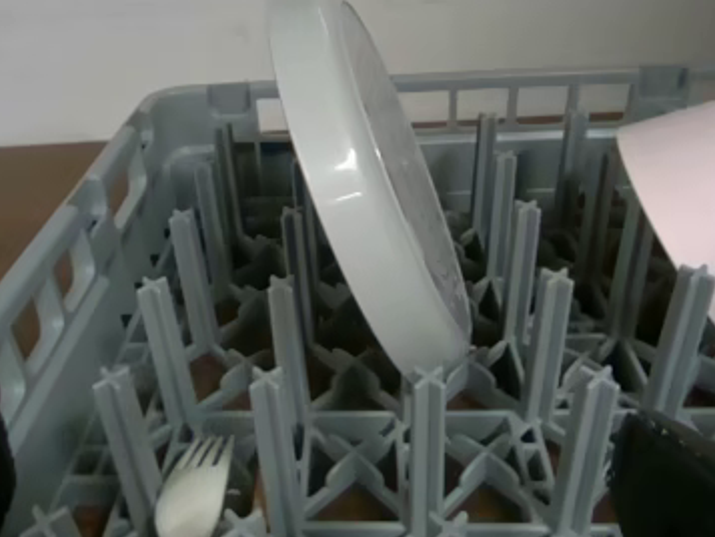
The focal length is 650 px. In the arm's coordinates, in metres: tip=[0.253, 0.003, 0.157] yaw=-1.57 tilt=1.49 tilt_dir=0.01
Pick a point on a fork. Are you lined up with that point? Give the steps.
Fork: pixel (187, 511)
Spot straight below the gripper: below the picture
Offset right in the picture ≈ -0.056 m
Offset up in the picture ≈ 0.085 m
Picture right, in the arm's axes = (cos(yaw), sin(yaw)) = (cos(-1.57), sin(-1.57)) = (0.001, -1.000)
Picture up, in the arm's axes = (-sin(yaw), cos(yaw)) = (1.000, 0.001)
Move = offset right × picture right + offset up × picture up = -0.056 × (0.001, -1.000) + 0.085 × (1.000, 0.001) = (0.085, 0.056) m
New position = tip + move = (0.253, 0.003) + (0.085, 0.056) = (0.338, 0.059) m
Length of the move = √(0.085² + 0.056²) = 0.102 m
Lined up (within 0.02 m)? 0.102 ≥ 0.02, so no
